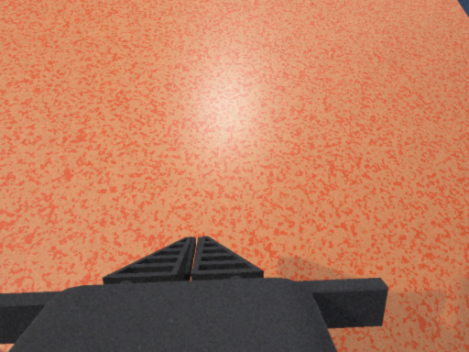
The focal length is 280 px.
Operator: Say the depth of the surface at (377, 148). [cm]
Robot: 27 centimeters.
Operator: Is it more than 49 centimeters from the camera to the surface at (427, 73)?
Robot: No.
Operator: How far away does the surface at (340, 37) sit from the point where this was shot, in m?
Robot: 0.37 meters.
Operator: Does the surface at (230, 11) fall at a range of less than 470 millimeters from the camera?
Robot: Yes.
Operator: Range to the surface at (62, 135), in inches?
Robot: 10 inches.
